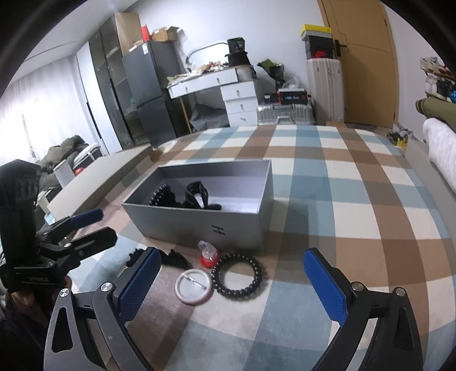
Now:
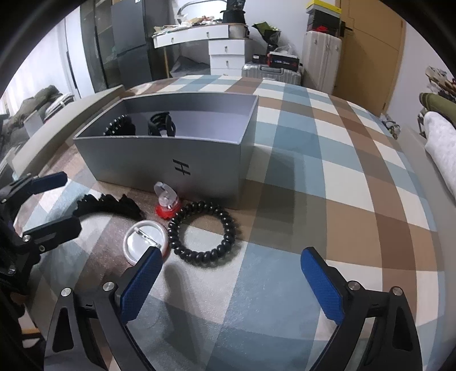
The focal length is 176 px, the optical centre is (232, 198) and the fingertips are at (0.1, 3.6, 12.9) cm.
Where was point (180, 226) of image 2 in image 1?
[220, 272]
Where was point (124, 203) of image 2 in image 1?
[173, 256]
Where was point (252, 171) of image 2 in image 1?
[274, 222]
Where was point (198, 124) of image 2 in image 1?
[226, 187]
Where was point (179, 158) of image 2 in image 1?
[216, 224]
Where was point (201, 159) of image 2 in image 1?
[232, 225]
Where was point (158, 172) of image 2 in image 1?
[199, 234]
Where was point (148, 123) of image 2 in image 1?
[185, 191]
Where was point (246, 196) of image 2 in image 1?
[269, 244]
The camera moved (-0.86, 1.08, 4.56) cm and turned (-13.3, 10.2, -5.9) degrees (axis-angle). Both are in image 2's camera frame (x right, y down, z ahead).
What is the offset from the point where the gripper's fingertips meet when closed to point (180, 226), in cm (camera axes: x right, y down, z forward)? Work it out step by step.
Same point in image 1: (220, 272)
Lens distortion: small
Corrected for the turn = (220, 272) rotated by (13.3, -10.2, 5.9) degrees = (184, 226)
Disparity in x = 184 - 180 = 4 px, too small to triangulate
Depth by eye ~ 13.7 cm
Right of the camera ~ -4.3 cm
Down from the camera ~ 2.3 cm
Offset = (right, down, depth) - fingertips = (-4.3, 2.3, 13.7) - (0.1, 3.6, 12.9) = (-4.4, -1.3, 0.8) cm
Is that point where the fingertips would close? maybe
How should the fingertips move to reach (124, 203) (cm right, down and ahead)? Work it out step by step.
Same point in image 1: (173, 256)
Lens distortion: too large to triangulate
Depth by eye ~ 13.8 cm
Right of the camera ~ -9.9 cm
Down from the camera ~ 0.5 cm
Offset = (right, down, depth) - fingertips = (-9.9, 0.5, 13.8) - (0.1, 3.6, 12.9) = (-10.0, -3.1, 0.9) cm
Is that point where the fingertips would close? no
